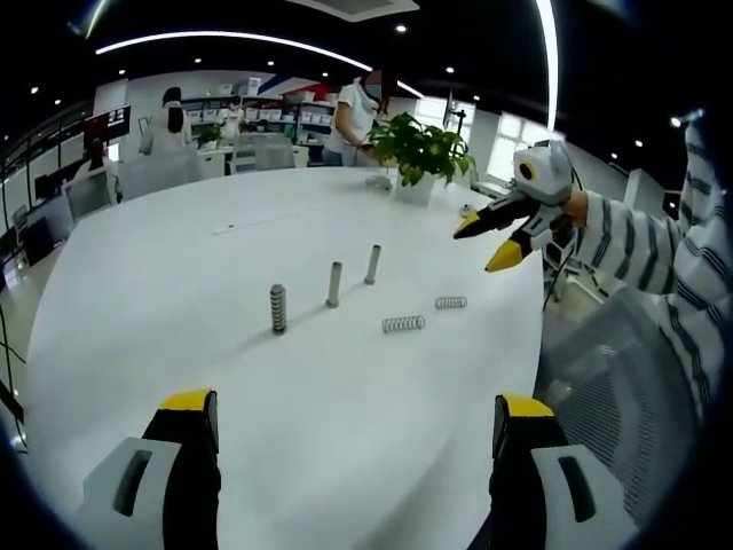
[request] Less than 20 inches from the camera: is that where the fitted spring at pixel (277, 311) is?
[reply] yes
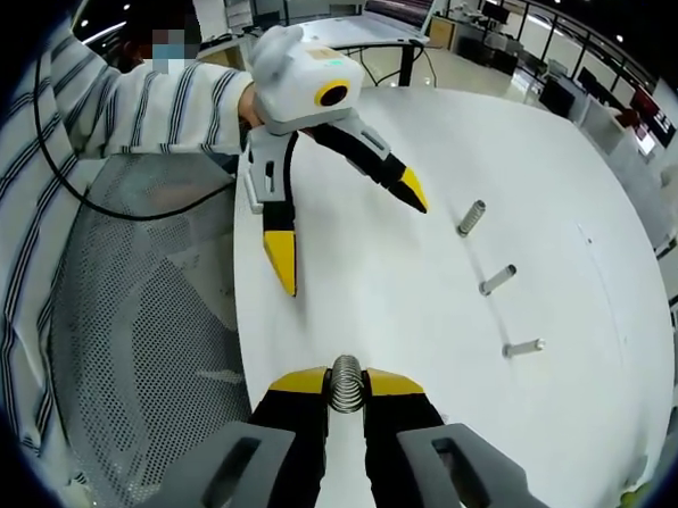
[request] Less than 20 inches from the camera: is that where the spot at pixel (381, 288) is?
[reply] yes
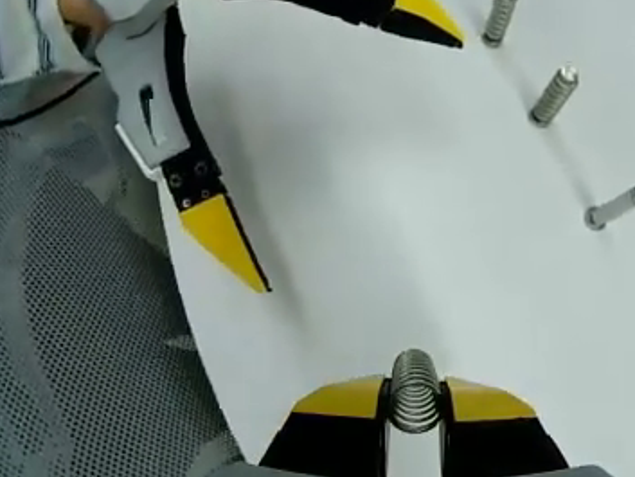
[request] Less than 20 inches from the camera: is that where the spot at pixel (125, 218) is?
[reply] yes
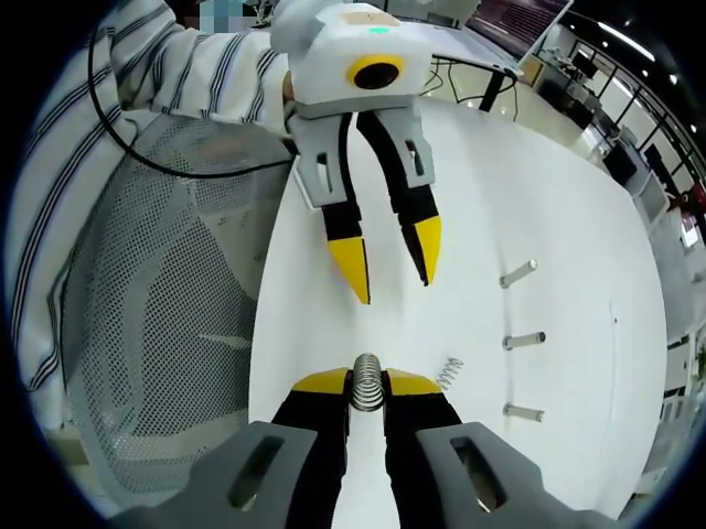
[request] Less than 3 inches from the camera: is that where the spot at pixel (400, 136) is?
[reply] no
